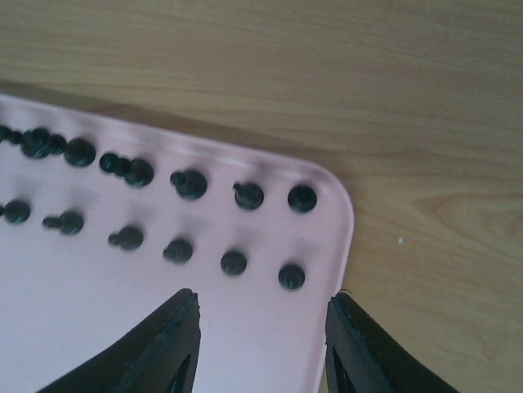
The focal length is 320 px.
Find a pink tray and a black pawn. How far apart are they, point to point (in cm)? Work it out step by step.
Pink tray: at (75, 292), depth ≈ 20.0 cm
Black pawn: at (189, 182), depth ≈ 18.6 cm
Offset across the image ≈ 10.2 cm
Depth offset = 20.0 - 18.6 = 1.4 cm
Distance = sqrt(offset across the image^2 + depth offset^2) = sqrt(10.2^2 + 1.4^2) = 10.3 cm
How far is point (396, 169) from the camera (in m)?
0.198
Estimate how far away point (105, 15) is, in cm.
22.3
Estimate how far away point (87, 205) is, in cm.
20.6
